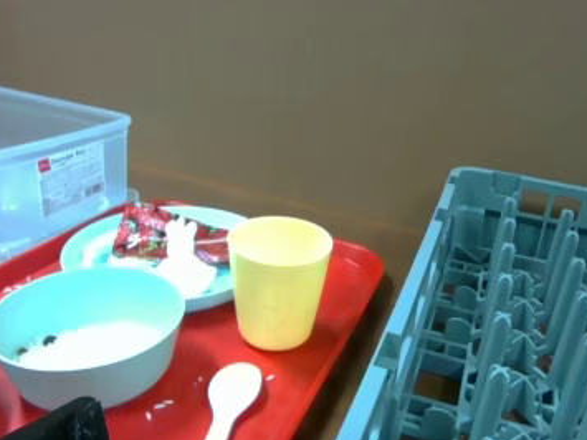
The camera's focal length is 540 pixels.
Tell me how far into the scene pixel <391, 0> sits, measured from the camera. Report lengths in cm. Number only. 56.1
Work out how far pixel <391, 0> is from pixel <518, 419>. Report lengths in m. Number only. 0.428
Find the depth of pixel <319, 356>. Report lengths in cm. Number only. 40.1
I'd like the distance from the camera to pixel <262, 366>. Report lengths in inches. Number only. 15.3
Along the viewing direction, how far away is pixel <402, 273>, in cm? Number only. 53.5
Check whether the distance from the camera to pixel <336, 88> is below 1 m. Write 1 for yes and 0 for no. 1
